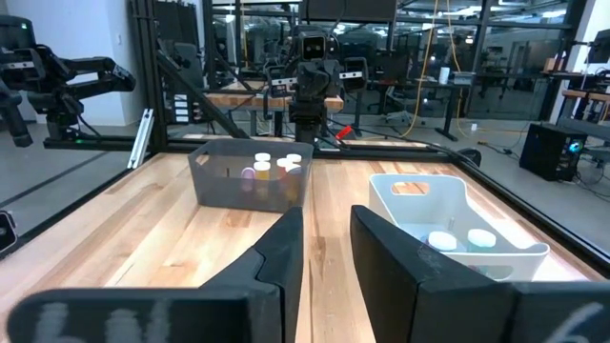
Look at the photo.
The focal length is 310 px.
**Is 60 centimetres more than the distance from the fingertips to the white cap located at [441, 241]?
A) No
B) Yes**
B

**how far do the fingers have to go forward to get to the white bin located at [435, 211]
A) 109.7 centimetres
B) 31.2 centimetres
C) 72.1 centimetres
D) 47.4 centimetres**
B

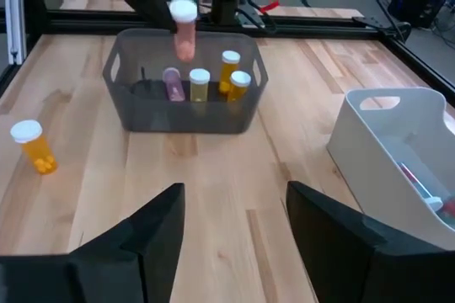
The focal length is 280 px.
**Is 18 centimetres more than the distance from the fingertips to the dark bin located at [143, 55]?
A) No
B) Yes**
A

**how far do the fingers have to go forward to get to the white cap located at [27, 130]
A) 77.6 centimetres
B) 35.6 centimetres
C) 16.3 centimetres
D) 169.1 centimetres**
C

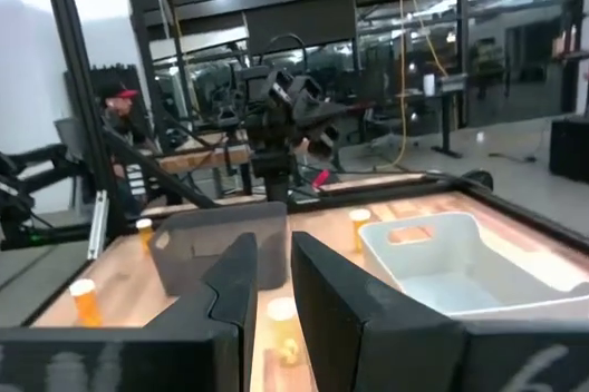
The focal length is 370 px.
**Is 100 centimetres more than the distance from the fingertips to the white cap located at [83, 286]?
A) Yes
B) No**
A

